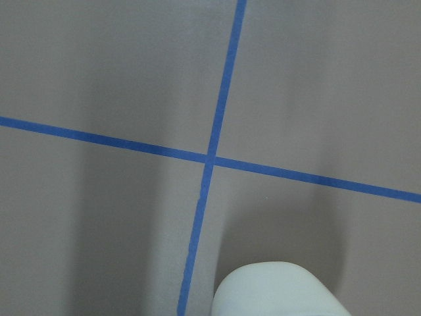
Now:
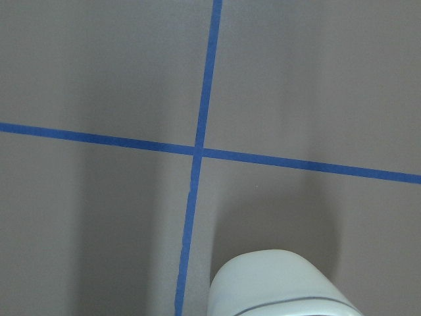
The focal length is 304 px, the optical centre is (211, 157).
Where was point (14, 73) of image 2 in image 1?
[29, 69]
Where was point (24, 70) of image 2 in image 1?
[39, 67]
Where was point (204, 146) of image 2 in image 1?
[217, 155]
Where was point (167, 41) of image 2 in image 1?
[186, 46]
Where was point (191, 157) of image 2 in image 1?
[203, 164]
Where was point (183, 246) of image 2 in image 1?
[189, 253]
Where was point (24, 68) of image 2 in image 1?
[39, 64]
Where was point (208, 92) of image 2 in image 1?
[224, 101]
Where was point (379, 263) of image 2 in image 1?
[381, 280]
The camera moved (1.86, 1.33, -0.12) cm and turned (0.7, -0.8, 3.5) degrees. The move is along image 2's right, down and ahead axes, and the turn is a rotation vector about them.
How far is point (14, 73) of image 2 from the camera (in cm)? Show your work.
Same point in image 1: (29, 69)
Lens distortion: small
With the camera's turn undone = (29, 69) rotated by (-0.7, 0.8, -3.5) degrees = (30, 85)
Shift in x = 30 − 14 = 16 px
Pixels from centre = 30 − 211 = -181 px
Depth = (focal length × move right − pixels from centre × move ahead) ÷ shift = (304 × 1.86 − (-181) × (-0.12)) ÷ 16 = (565.44 − 21.72) ÷ 16 = 543.72 ÷ 16 = 34.0 cm
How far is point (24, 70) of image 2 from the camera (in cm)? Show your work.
Same point in image 1: (39, 67)
Lens distortion: small
With the camera's turn undone = (39, 67) rotated by (-0.7, 0.8, -3.5) degrees = (40, 82)
Shift in x = 40 − 24 = 16 px
Pixels from centre = 40 − 211 = -171 px
Depth = (focal length × move right − pixels from centre × move ahead) ÷ shift = (304 × 1.86 − (-171) × (-0.12)) ÷ 16 = (565.44 − 20.52) ÷ 16 = 544.92 ÷ 16 = 34.1 cm
